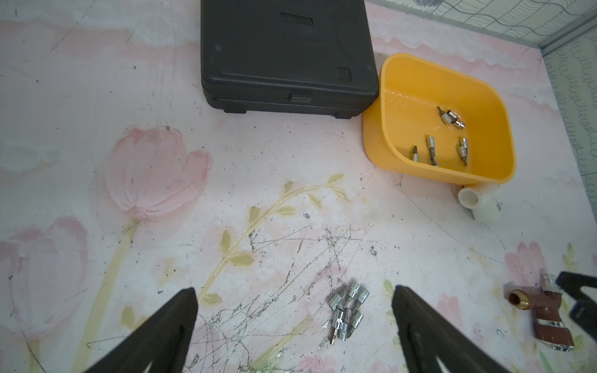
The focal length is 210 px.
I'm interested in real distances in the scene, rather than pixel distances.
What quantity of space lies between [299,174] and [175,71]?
20.9cm

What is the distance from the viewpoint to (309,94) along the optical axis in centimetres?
26.2

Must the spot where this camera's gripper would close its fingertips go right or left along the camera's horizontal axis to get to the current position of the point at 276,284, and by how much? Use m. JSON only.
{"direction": "left", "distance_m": 0.022}

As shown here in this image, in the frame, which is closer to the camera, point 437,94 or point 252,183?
point 252,183

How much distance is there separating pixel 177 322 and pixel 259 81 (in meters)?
0.223

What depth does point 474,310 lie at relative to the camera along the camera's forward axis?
32.5 centimetres

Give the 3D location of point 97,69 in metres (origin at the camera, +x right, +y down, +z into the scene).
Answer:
(-0.238, -0.127, 0.252)

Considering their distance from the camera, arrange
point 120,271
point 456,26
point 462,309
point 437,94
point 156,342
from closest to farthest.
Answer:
point 156,342 → point 120,271 → point 462,309 → point 437,94 → point 456,26

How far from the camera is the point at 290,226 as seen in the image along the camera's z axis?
0.908 ft

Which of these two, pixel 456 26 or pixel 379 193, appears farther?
pixel 456 26

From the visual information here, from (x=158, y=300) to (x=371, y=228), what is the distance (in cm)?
27.7

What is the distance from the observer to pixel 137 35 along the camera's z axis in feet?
0.897

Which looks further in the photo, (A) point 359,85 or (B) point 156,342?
(A) point 359,85

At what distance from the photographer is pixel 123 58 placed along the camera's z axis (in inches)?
10.35

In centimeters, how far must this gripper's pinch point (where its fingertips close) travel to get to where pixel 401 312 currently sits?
4.6

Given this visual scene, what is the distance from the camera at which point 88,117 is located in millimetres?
240

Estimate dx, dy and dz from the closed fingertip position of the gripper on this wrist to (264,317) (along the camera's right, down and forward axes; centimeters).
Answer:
(-3.6, 9.9, 15.1)

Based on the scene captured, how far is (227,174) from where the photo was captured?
26.9cm

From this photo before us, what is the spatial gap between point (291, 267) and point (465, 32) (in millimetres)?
610

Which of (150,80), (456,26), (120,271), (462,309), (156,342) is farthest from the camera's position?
(456,26)

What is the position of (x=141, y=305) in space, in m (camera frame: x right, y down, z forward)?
(-0.160, 0.120, 0.218)

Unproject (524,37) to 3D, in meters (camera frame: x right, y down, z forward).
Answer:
(0.611, -0.359, 0.554)

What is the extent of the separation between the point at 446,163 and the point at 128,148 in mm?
478

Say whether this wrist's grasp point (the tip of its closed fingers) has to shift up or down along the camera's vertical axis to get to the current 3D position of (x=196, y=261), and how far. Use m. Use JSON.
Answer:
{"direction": "down", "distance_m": 0.035}

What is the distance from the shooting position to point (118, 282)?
0.710ft

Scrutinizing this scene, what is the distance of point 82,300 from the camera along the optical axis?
0.206 meters

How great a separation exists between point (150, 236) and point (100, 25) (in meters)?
0.258
